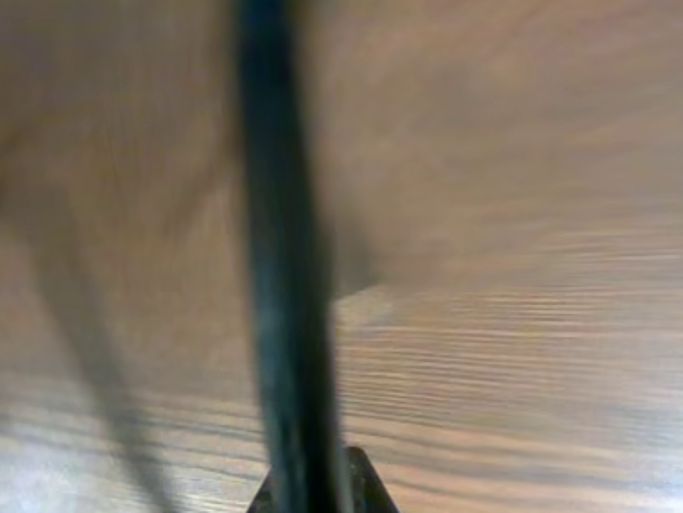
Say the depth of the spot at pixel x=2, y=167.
28.3 cm
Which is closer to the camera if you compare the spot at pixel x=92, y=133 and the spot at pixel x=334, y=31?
the spot at pixel x=334, y=31
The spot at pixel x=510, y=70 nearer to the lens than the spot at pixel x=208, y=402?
yes
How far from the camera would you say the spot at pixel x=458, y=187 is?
20.9 cm
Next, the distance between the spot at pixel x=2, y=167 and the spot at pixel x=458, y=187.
22.3 cm
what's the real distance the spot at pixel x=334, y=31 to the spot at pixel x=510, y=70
6.6 cm
